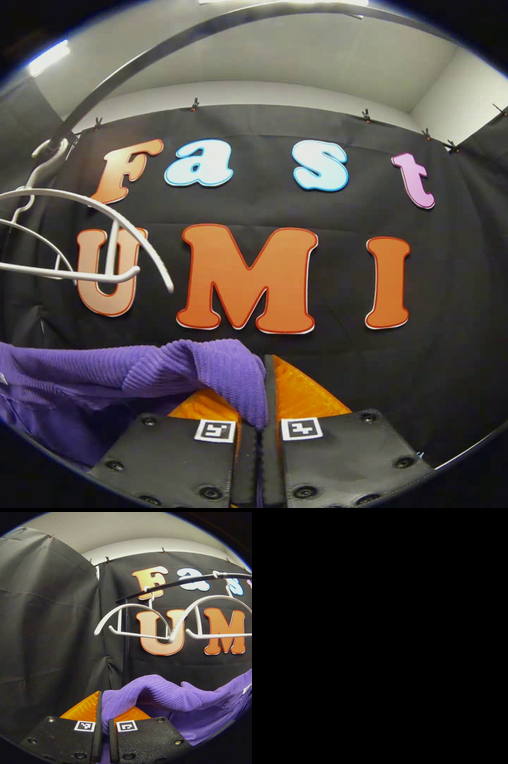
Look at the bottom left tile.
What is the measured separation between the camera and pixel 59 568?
18.75 inches

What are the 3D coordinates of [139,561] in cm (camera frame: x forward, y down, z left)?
(75.0, -74.3, -15.4)

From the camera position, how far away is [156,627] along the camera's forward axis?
70.6 centimetres

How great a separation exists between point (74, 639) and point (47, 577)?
0.437 m

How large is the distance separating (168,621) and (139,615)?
0.201 m

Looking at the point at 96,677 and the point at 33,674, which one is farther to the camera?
the point at 96,677

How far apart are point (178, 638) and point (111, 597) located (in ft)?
1.989

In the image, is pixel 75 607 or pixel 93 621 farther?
pixel 93 621

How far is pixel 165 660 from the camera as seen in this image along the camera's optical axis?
0.650 meters

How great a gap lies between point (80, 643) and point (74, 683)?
0.899ft

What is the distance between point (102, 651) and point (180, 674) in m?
0.585

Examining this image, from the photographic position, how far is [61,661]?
47.5cm

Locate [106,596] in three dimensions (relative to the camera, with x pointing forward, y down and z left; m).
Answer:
(0.868, -0.396, 0.154)

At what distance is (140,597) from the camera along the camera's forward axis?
2.405ft

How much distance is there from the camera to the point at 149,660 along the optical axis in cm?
69.7

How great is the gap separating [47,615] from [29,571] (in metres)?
0.300

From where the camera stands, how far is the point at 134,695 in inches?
3.69

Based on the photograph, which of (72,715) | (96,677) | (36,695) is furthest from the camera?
(96,677)

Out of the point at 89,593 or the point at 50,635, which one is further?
the point at 89,593

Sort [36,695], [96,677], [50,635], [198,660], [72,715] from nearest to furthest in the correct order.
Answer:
[72,715] < [36,695] < [50,635] < [198,660] < [96,677]

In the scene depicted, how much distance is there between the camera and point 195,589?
572mm

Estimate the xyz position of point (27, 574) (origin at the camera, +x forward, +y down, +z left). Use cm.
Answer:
(27.9, -35.0, 43.6)

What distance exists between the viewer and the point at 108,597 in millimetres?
857
